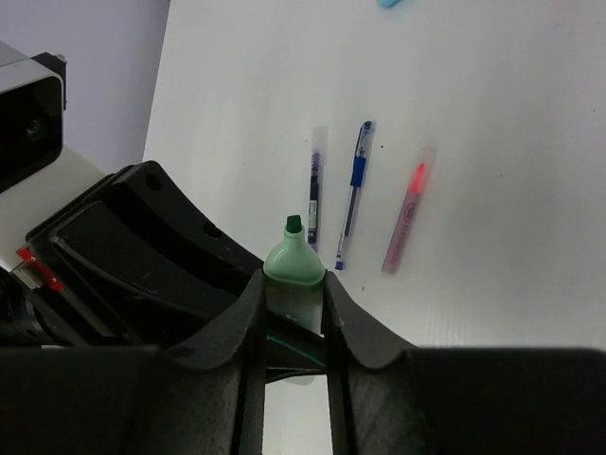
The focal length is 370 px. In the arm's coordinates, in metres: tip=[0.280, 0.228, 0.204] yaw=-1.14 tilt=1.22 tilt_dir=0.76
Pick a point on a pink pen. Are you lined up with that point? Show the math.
Pink pen: pixel (419, 177)
Going straight down, the gripper lands at: (464, 294)
Gap right in the image ≈ -0.026 m
Gap up in the image ≈ 0.102 m
Image right, in the arm's axes = (cos(yaw), sin(yaw)) = (cos(-1.14), sin(-1.14)) = (0.418, -0.909)
Image up, in the arm's axes = (-sin(yaw), cos(yaw)) = (0.909, 0.418)
Move = gap right × image right + gap up × image up = -0.026 × (0.418, -0.909) + 0.102 × (0.909, 0.418) = (0.082, 0.066) m
Goal = tip + move = (0.280, 0.228) + (0.082, 0.066) = (0.362, 0.294) m
Length of the move = √(0.082² + 0.066²) = 0.105 m
Lined up (within 0.02 m)? 0.105 ≥ 0.02, so no
